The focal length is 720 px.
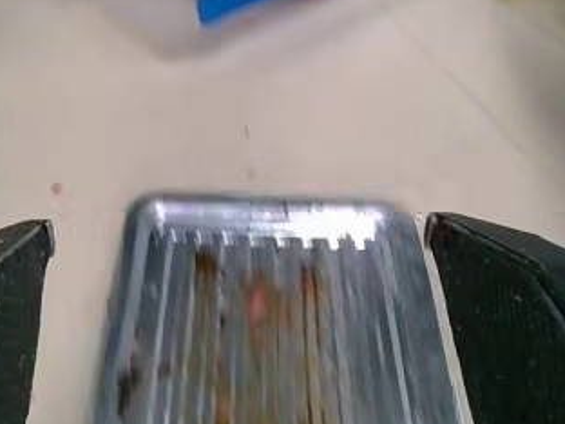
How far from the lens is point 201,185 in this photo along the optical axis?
1.190 feet

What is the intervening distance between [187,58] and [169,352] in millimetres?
211

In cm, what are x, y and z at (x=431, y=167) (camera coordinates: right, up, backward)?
(7.9, 2.4, -39.2)

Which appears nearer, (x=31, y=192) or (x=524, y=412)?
(x=524, y=412)

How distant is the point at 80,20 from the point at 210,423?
0.29 meters

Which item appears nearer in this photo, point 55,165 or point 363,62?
point 55,165

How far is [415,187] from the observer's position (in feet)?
1.25

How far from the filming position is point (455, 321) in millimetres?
99

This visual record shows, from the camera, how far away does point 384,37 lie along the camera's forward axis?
0.48 metres

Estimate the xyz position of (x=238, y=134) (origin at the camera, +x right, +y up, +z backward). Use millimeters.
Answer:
(-25, 43, -395)

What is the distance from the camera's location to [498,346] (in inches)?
3.35

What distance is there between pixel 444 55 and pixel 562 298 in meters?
0.42

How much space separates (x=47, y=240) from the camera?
0.317 feet

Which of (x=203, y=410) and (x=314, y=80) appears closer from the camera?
(x=203, y=410)

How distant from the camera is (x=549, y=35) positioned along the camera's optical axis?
1.614ft

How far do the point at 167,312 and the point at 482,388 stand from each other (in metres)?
0.23

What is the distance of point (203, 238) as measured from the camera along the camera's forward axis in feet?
1.09

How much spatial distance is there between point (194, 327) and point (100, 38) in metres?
0.23

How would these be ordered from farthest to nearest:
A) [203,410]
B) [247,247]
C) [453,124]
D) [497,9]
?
1. [497,9]
2. [453,124]
3. [247,247]
4. [203,410]

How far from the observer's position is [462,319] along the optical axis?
0.318 ft

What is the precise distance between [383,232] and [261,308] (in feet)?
0.24

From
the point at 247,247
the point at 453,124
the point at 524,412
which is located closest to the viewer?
the point at 524,412

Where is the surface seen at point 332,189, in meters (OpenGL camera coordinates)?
(0.025, 0.012, -0.374)
